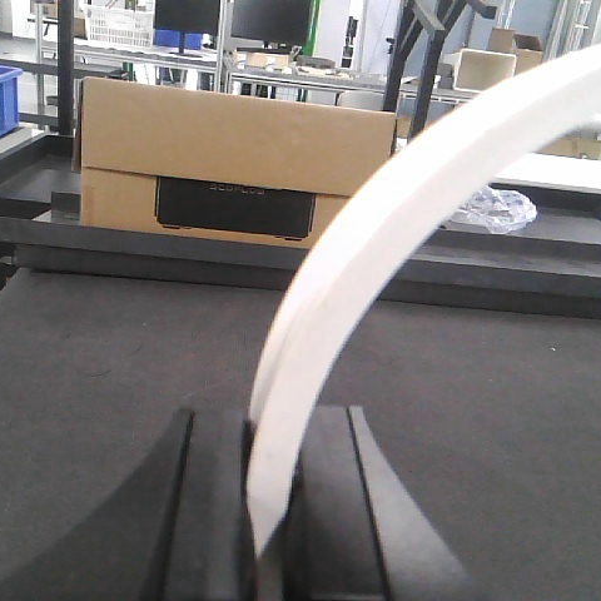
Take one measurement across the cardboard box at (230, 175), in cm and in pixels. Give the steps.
Actual size ≈ 20.7 cm
Opposite edges: (223, 239), (239, 96)
Size in the image = √((239 − 223)² + (239 − 96)²) = 144 px
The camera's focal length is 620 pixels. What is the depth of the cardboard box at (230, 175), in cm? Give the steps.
Depth = focal length × actual size / size in the image = 620 × 20.7 / 144 = 89.1 cm
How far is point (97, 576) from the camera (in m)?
0.063
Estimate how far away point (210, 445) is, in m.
0.092
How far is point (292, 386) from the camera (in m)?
0.088
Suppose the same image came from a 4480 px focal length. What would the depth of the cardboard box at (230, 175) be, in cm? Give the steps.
Depth = focal length × actual size / size in the image = 4480 × 20.7 / 144 = 644.0 cm
